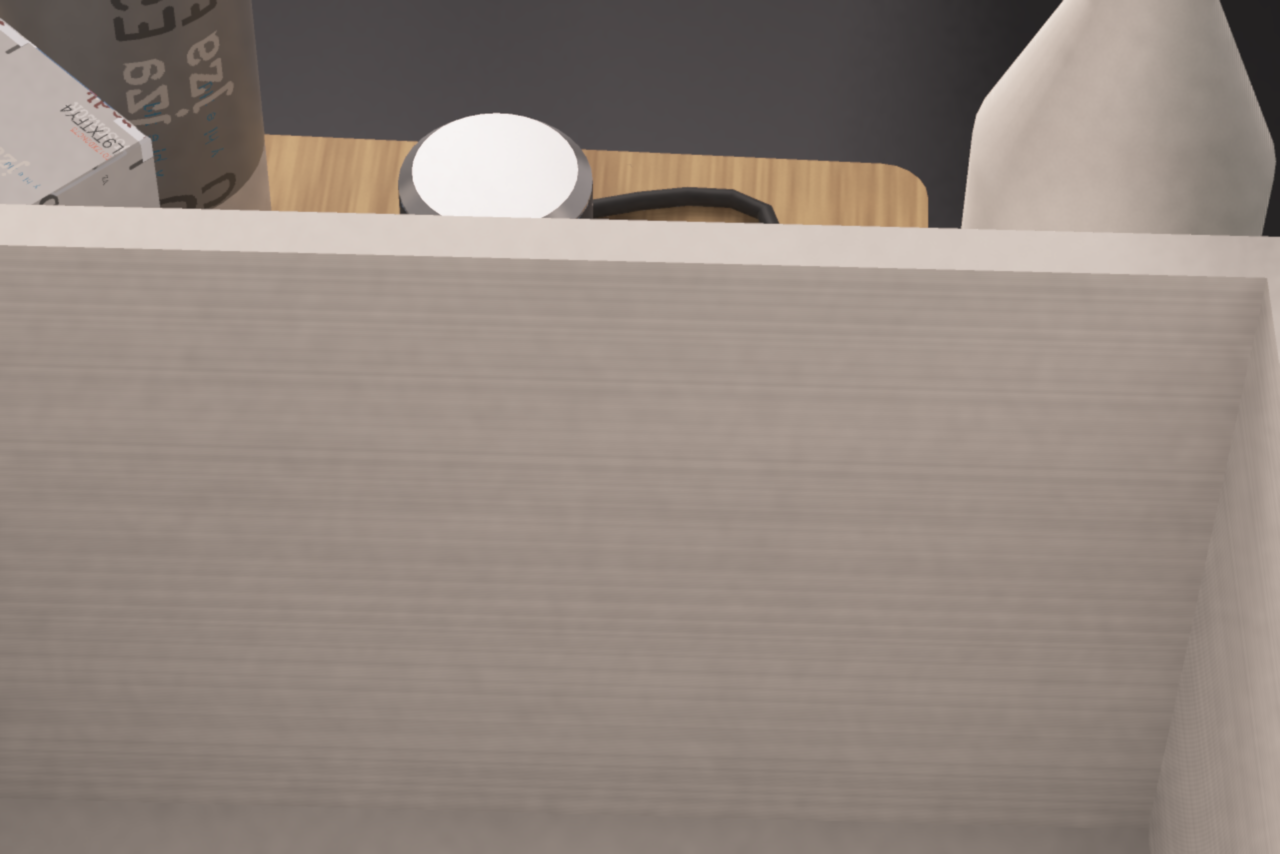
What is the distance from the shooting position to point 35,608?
0.860 m

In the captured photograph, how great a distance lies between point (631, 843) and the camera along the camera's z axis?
915mm

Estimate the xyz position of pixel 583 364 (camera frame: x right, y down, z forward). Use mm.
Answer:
(-13, -15, 786)

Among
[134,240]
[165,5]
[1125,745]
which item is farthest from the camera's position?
[165,5]

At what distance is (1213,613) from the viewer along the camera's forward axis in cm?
82.0

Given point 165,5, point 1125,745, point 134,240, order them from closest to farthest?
point 134,240
point 1125,745
point 165,5

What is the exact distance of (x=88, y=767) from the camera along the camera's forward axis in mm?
911

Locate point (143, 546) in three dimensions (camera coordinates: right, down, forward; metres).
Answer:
(-0.125, 0.030, 0.840)

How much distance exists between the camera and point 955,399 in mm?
792

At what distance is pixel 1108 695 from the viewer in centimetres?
87.6

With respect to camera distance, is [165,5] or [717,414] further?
[165,5]

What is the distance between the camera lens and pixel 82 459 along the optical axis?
0.816 meters

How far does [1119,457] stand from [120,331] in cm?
24.1

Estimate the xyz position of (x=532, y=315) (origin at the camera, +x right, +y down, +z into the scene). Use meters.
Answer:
(-0.025, -0.026, 0.774)

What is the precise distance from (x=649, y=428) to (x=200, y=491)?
0.114 metres

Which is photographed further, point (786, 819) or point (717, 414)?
point (786, 819)

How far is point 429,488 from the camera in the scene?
32.31 inches

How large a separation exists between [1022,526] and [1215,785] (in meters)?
0.079

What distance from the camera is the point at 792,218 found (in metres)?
1.084

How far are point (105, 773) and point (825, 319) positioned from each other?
0.264 m

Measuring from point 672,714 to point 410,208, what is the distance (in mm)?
153

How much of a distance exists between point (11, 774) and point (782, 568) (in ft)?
0.752

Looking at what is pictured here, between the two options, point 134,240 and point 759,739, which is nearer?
point 134,240
